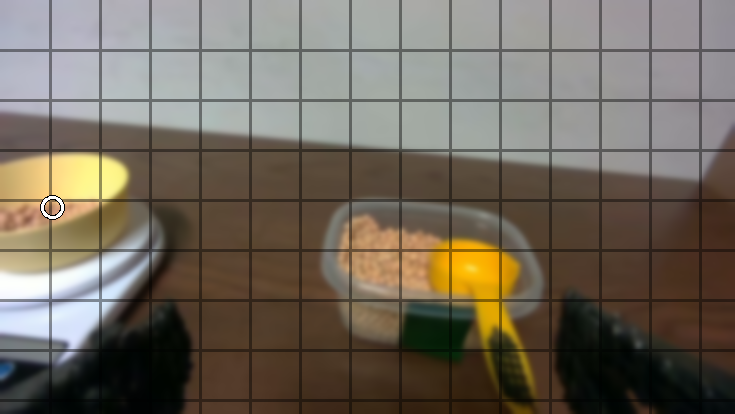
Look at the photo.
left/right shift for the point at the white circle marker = Left: 27.5 cm
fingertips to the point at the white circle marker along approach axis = 22.0 cm
